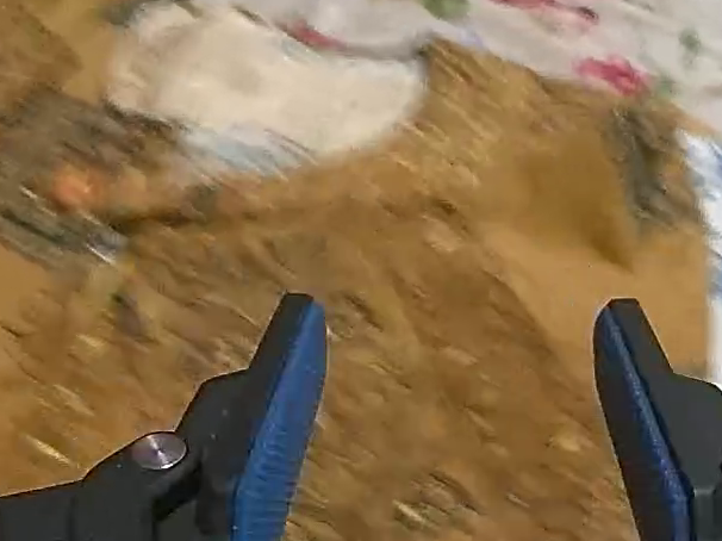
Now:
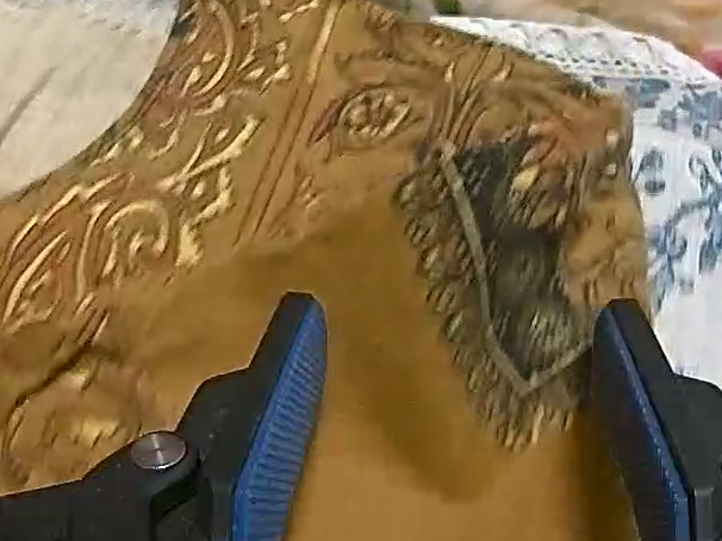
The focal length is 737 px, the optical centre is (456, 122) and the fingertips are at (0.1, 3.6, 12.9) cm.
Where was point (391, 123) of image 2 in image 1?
[567, 131]
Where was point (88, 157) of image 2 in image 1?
[392, 143]
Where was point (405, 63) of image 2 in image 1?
[568, 106]
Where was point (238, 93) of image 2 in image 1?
[480, 114]
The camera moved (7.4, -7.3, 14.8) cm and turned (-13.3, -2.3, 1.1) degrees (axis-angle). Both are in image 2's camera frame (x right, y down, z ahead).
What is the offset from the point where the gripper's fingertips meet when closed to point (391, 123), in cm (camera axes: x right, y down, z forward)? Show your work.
In image 1: (567, 131)
Lens distortion: small
Corrected for the turn = (567, 131) rotated by (13.3, 2.3, -1.1) degrees = (599, -46)
Shift in x = 599 - 391 = 208 px
Pixels from centre = 599 - 456 = 143 px
Depth = (focal length · move right - pixels from centre · move ahead) / shift = (737 · 7.4 - 143 · 14.8) / 208 = (5453.8 - 2116.4) / 208 = 3337.4 / 208 = 16.0 cm
Right of the camera = (x - centre x) · depth / focal length = (391 - 456) · 16.0 / 737 = -1.4 cm
Down from the camera = (y - centre y) · depth / focal length = (123 - 122) · 16.0 / 737 = 0.0 cm
Offset = (right, down, depth) - fingertips = (-1.4, 0.0, 16.0) - (0.1, 3.6, 12.9) = (-1.5, -3.6, 3.1) cm
Between the fingers? no
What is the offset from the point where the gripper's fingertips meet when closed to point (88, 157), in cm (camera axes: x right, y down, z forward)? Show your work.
In image 1: (392, 143)
Lens distortion: too large to triangulate
Estimated depth ≈ 16.2 cm
Right of the camera ≈ -8.9 cm
Down from the camera ≈ 0.9 cm
Offset = (right, down, depth) - fingertips = (-8.9, 0.9, 16.2) - (0.1, 3.6, 12.9) = (-9.0, -2.7, 3.3) cm
Between the fingers? no
